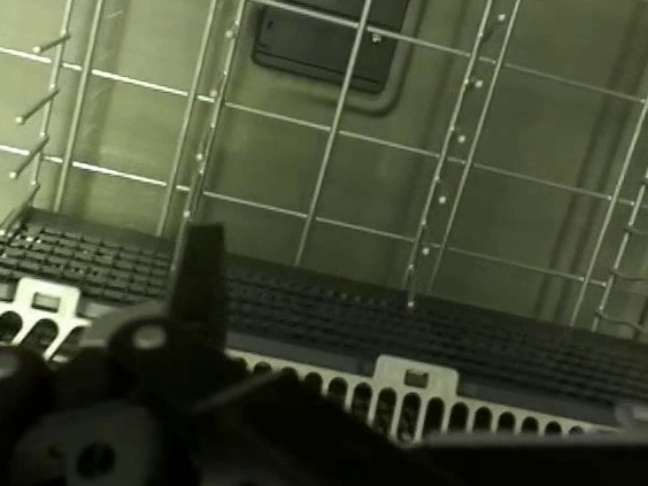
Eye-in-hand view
farther from camera (pixel (503, 189) vs pixel (140, 363)): pixel (503, 189)
more distant: pixel (148, 391) or pixel (329, 98): pixel (329, 98)
pixel (86, 268) depth value: 42.1 cm
pixel (372, 315) z distance from camera: 47.6 cm
pixel (434, 251) distance to camera: 60.7 cm
